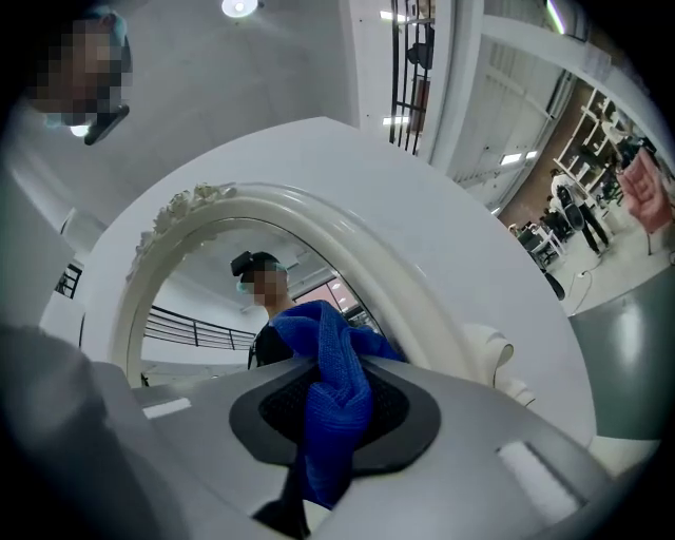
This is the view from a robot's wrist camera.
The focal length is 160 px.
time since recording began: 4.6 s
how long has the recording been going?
4.6 seconds
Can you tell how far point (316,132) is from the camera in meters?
0.417 m.
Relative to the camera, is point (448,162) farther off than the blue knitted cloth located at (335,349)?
Yes.
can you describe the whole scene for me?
a gripper is holding a crumpled blue cloth up to a mirror with an ornate white frame. someone wearing a dark headset shows up in the reflection, with their face blurred out. off to the right there's a big bright room with a person standing, some shelves and a reddish chair.
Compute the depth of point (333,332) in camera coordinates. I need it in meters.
0.097 m.
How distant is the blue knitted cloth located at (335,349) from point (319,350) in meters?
0.010 m.
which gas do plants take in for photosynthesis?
carbon dioxide
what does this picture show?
it's a wide fisheye view of a gripper holding a blue cloth in front of a white-framed mirror.
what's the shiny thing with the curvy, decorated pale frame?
it's a mirror.
